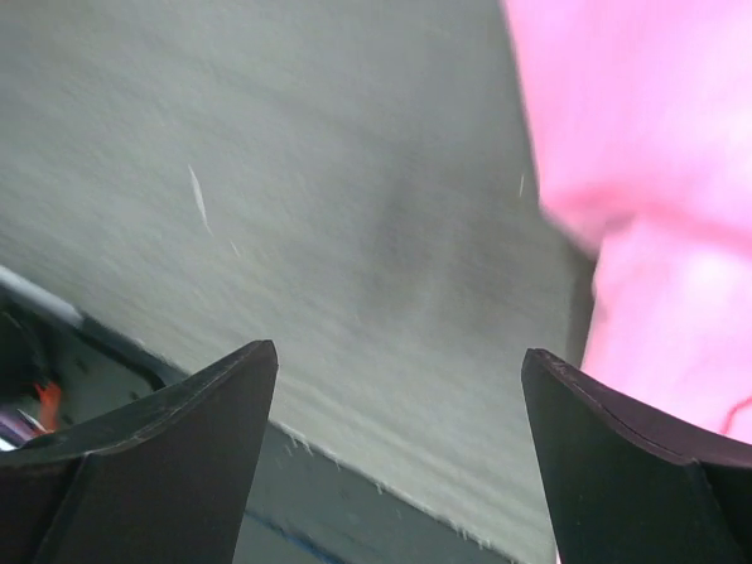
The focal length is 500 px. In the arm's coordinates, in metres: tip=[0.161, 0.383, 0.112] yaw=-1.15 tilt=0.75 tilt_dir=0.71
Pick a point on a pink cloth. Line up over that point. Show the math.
Pink cloth: at (665, 104)
Where the gripper would land: (452, 307)
Offset right in the image ≈ 0.088 m
Offset up in the image ≈ 0.092 m
Image right, in the arm's axes = (cos(yaw), sin(yaw)) = (cos(-1.15), sin(-1.15)) = (0.408, -0.913)
Image up, in the arm's axes = (-sin(yaw), cos(yaw)) = (0.913, 0.408)
Move = offset right × image right + offset up × image up = 0.088 × (0.408, -0.913) + 0.092 × (0.913, 0.408) = (0.120, -0.043) m
Target = tip + move = (0.161, 0.383) + (0.120, -0.043) = (0.281, 0.340) m
Length of the move = √(0.120² + (-0.043)²) = 0.127 m
Lined up before the move (within 0.02 m)? 0.127 ≥ 0.02, so no
